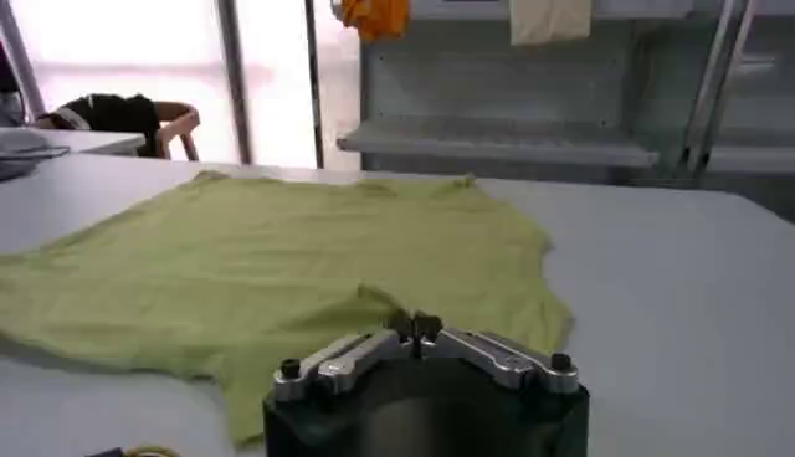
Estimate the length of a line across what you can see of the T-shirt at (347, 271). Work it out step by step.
True size ≈ 45.3 cm
Endpoints: (61, 356), (529, 218)
Size in the image = √((529 − 61)² + (356 − 218)²) = 488 px
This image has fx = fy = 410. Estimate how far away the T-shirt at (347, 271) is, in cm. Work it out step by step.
Distance = focal length × true size ÷ size in the image = 410 × 45.3 ÷ 488 = 38.1 cm
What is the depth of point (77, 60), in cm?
206.1
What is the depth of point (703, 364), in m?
0.274
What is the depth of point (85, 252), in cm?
41.9
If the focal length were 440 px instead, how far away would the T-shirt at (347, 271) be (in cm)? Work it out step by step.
Distance = focal length × true size ÷ size in the image = 440 × 45.3 ÷ 488 = 40.8 cm
